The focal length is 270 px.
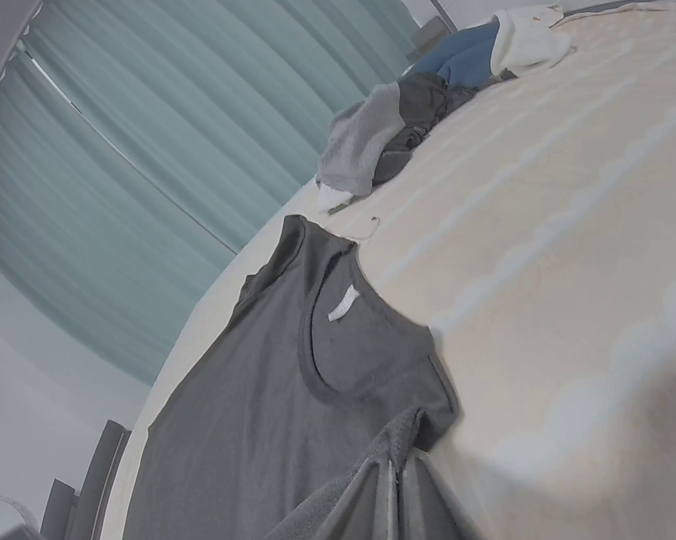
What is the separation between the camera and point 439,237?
0.183 meters

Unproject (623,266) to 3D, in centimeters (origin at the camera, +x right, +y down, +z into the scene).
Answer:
(11.1, -0.7, 7.0)

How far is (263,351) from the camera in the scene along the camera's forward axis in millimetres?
258

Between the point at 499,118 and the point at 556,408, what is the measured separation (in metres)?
0.314

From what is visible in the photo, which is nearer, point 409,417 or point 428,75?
point 409,417

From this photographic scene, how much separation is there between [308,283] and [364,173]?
0.561 feet

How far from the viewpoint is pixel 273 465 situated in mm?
141

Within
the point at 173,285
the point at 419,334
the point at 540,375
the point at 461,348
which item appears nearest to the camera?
the point at 540,375

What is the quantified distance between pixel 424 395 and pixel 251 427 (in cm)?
15.3

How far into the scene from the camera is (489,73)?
347 millimetres

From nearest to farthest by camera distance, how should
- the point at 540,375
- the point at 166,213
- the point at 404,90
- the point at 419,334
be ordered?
the point at 540,375 → the point at 419,334 → the point at 404,90 → the point at 166,213

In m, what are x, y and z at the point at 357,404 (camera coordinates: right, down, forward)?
(0.008, 0.067, 0.124)

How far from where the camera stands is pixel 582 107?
158 mm

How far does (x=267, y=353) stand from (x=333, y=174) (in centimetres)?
25.0

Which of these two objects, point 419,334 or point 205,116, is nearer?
point 419,334

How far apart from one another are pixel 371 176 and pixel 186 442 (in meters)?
0.405

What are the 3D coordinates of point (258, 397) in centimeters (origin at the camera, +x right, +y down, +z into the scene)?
(-6.8, 10.2, 20.5)

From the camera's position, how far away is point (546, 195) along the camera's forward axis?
0.428 feet

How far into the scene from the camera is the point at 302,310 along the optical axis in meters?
0.257

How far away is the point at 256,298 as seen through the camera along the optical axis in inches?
15.81

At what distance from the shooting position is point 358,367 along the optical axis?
14.3 cm

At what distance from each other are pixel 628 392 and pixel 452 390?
0.212 feet

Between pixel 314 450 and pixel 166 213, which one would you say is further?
pixel 166 213
